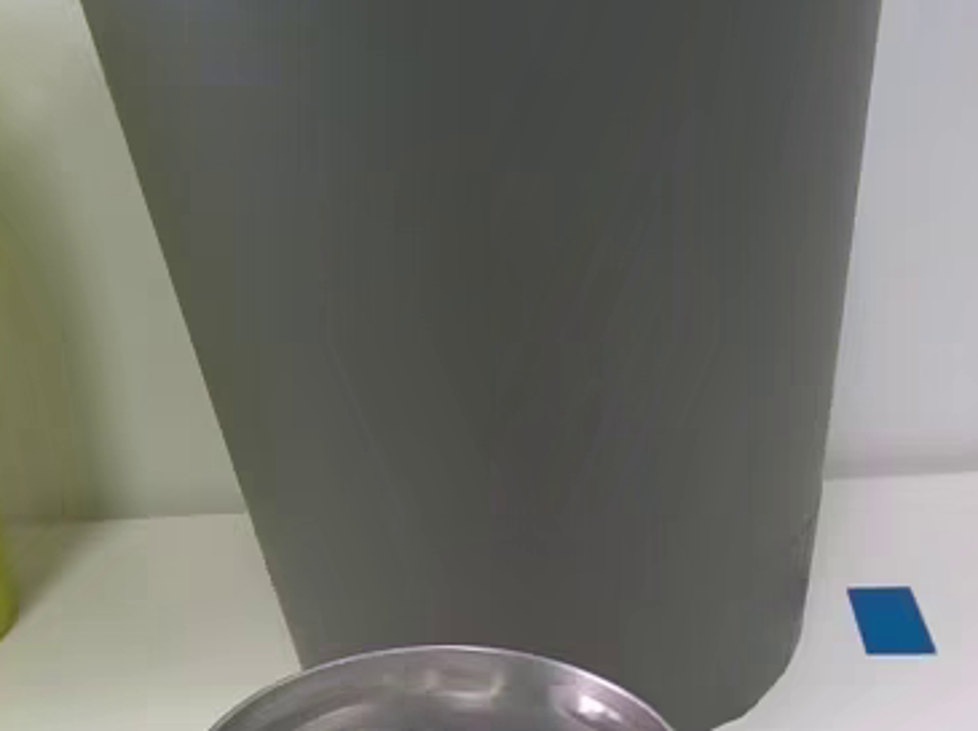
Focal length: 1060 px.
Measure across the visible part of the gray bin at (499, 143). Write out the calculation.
Physical span ≈ 16.5 cm
Edges: (118, 107), (852, 201)
Span in pixels = √((852 − 118)² + (201 − 107)²) = 740 px
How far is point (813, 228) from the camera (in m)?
0.228
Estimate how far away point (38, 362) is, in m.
0.435
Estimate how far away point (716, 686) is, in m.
0.271
